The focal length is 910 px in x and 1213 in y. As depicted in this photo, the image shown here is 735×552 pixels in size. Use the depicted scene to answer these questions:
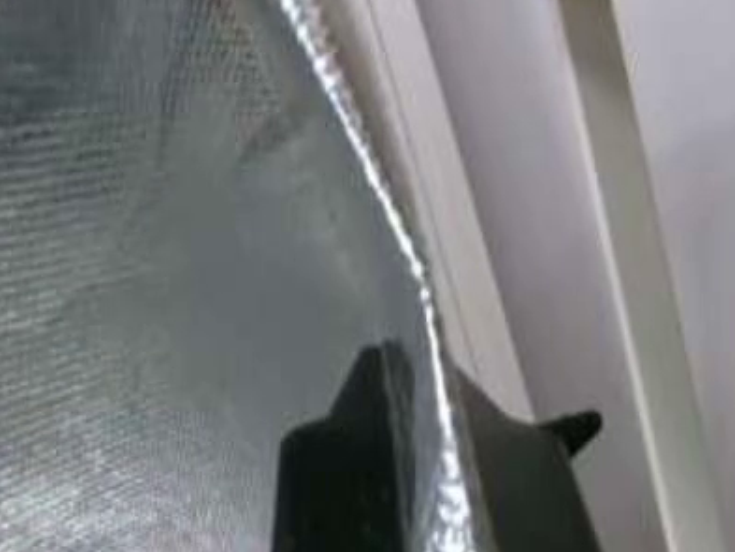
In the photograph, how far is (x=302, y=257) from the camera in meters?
0.158

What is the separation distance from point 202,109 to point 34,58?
0.100 ft

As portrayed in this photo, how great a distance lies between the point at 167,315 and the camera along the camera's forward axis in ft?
0.554

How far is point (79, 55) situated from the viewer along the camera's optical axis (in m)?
0.159

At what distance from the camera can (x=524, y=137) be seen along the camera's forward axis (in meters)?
1.281

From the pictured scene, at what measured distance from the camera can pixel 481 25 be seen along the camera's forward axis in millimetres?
1264

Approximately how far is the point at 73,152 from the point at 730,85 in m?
1.258

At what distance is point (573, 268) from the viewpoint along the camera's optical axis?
129.5cm

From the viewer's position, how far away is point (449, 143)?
3.817 ft

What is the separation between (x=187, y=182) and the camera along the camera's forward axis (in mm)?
163

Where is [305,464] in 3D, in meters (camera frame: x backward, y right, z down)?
(-0.121, -0.008, 0.019)

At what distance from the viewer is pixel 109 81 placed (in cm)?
16.0

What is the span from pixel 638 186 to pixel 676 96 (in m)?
0.485

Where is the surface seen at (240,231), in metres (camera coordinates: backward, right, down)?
(-0.162, -0.023, -0.006)

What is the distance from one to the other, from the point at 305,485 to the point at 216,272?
0.055m

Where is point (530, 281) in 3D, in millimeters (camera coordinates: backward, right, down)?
(-1302, 228, 10)
